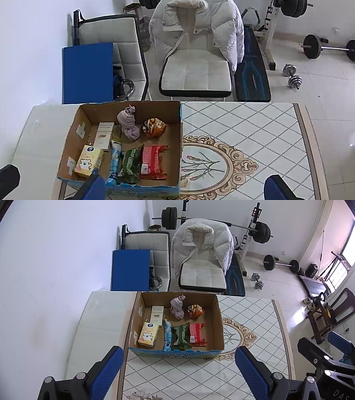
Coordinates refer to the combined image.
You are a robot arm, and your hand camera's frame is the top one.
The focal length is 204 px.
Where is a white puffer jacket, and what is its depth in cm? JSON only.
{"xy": [197, 24], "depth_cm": 118.1}
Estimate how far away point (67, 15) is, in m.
0.926
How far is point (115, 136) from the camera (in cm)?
63.9
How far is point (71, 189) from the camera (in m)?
0.545
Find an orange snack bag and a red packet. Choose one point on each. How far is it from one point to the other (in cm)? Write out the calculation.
Orange snack bag: at (154, 127), depth ≈ 59.7 cm
Red packet: at (153, 162), depth ≈ 54.8 cm
Gap across the image ≈ 9.4 cm
Depth gap = 59.7 - 54.8 = 4.9 cm
Distance = √(gap across the image² + depth gap²) = √(9.4² + 4.9²) = 10.6 cm
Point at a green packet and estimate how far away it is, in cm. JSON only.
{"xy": [130, 164], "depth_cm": 52.6}
